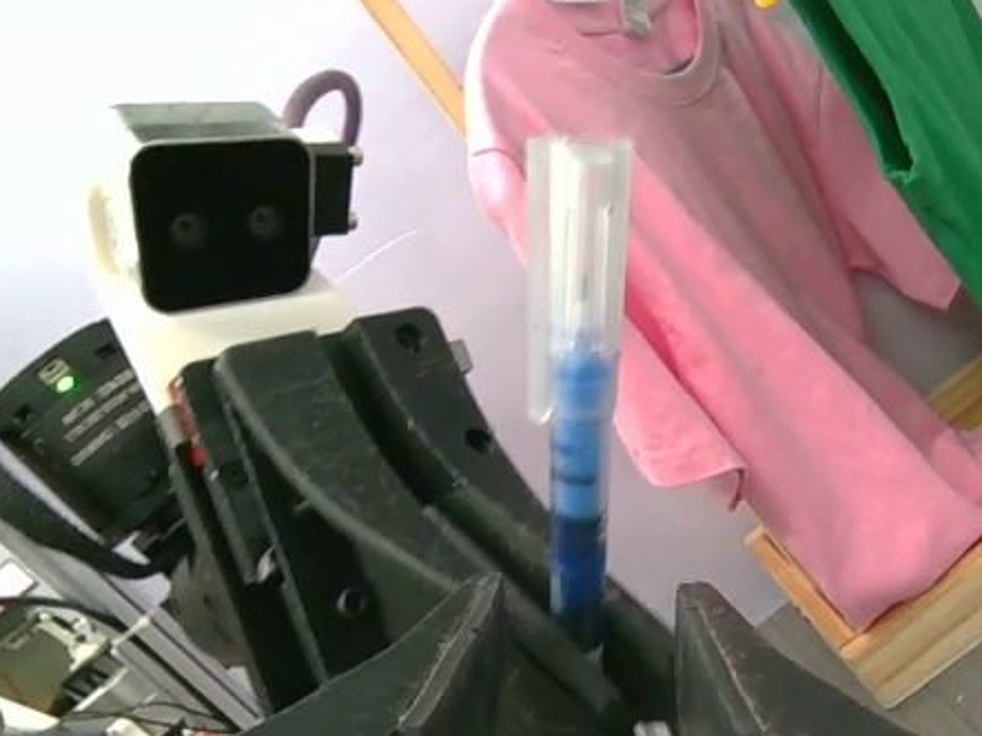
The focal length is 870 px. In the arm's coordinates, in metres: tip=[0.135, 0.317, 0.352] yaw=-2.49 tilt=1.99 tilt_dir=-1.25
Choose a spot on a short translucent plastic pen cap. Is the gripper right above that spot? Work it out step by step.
Short translucent plastic pen cap: at (579, 178)
Going straight down, the gripper lands at: (587, 597)
Gap right in the picture ≈ 0.039 m
Gap up in the picture ≈ -0.011 m (measured parallel to the ground, though from here the point appears above the landing spot)
Picture right, in the arm's axes = (cos(yaw), sin(yaw)) = (cos(-2.49), sin(-2.49)) = (-0.795, -0.606)
Picture up, in the arm's axes = (-sin(yaw), cos(yaw)) = (0.606, -0.795)
Move = gap right × picture right + gap up × picture up = 0.039 × (-0.795, -0.606) + (-0.011) × (0.606, -0.795) = (-0.038, -0.015) m
Goal = tip + move = (0.135, 0.317) + (-0.038, -0.015) = (0.097, 0.302) m
Length of the move = √((-0.038)² + (-0.015)²) = 0.041 m
Lined up (within 0.02 m)? 0.041 ≥ 0.02, so no
